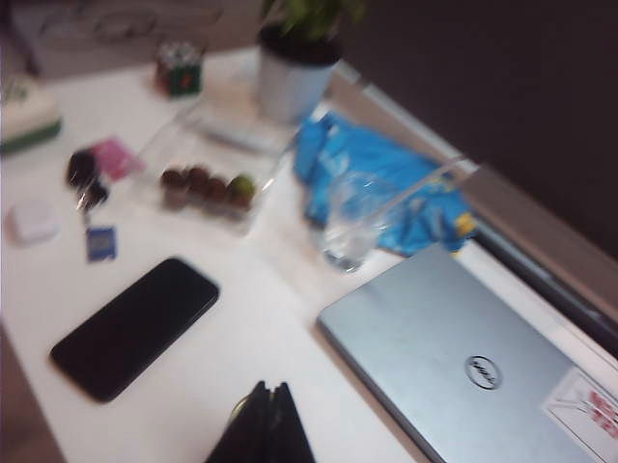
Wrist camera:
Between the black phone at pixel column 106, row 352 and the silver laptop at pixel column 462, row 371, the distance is 371 mm.
